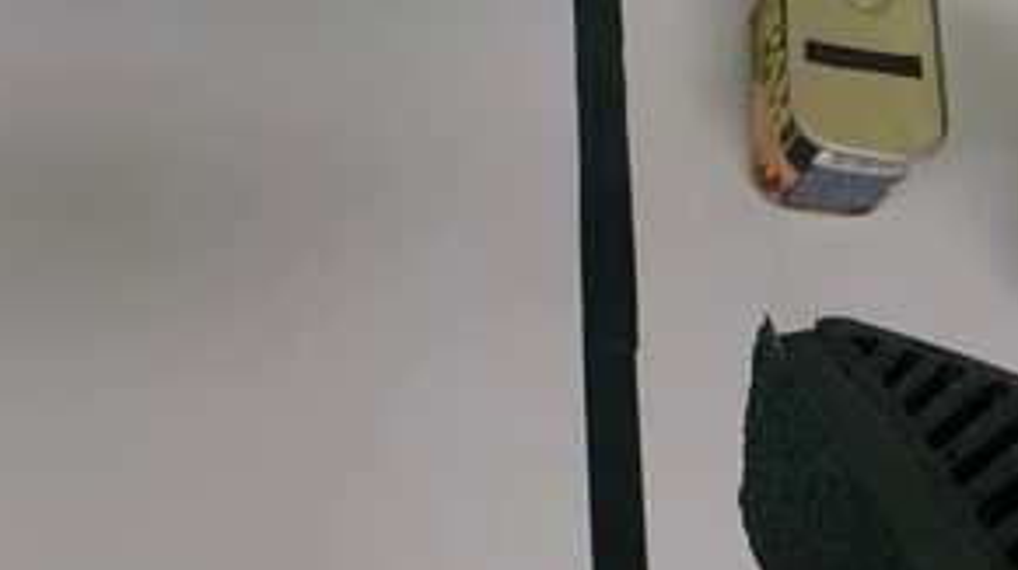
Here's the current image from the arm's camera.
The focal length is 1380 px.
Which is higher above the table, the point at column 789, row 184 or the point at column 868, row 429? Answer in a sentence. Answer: The one that's higher is the point at column 868, row 429.
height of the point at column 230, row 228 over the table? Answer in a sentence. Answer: Measured up from the table, the point at column 230, row 228 is at 0.0 in.
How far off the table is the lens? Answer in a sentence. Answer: The lens's height over the table is 17.1 in.
